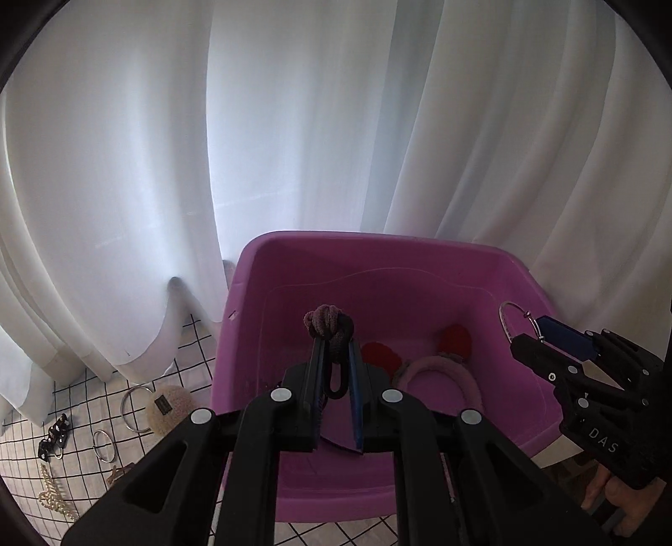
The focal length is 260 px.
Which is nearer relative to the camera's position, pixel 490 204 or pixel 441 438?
pixel 441 438

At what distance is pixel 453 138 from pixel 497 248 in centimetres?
16.9

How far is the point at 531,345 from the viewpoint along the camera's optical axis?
0.419 feet

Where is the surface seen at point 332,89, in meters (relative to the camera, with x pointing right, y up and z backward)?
(-0.004, 0.190, -0.203)

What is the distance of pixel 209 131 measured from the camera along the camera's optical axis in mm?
198

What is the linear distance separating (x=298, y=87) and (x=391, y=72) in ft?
0.388

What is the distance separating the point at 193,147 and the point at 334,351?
0.617 feet

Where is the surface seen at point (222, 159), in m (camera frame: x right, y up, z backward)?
(-0.118, 0.126, -0.227)

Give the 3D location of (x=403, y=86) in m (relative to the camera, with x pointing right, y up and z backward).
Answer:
(0.085, 0.245, -0.249)

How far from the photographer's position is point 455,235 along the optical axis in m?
0.352

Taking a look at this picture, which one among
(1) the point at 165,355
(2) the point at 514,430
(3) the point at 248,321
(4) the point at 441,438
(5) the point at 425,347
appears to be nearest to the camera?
(4) the point at 441,438

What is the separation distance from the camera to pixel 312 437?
64mm

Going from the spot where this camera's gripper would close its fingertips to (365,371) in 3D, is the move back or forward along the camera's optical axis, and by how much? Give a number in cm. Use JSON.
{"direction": "back", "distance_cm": 3.8}

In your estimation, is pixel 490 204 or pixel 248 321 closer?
pixel 248 321

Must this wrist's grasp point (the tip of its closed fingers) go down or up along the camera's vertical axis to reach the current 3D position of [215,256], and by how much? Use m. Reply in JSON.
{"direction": "up", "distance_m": 0.061}

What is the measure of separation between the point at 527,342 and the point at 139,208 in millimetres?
371

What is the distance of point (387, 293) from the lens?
0.334 meters

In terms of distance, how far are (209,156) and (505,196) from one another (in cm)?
35.2

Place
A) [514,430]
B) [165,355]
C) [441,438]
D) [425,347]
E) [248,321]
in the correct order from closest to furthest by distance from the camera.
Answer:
[441,438], [248,321], [514,430], [165,355], [425,347]

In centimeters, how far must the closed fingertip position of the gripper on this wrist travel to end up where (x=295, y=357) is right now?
24.6

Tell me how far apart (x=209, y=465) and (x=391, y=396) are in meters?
0.059

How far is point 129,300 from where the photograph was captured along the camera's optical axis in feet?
0.699

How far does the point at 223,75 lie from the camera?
0.538 ft

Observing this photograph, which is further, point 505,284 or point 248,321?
point 505,284

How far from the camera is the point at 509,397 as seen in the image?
0.266 m

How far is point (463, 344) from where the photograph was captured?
0.369 metres

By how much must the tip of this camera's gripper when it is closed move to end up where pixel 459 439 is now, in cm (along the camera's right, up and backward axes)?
(3.5, -1.0, 7.4)
